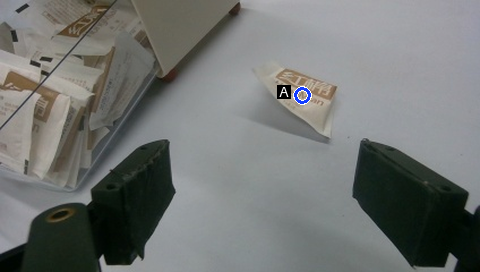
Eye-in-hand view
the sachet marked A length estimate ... 2.4 in.
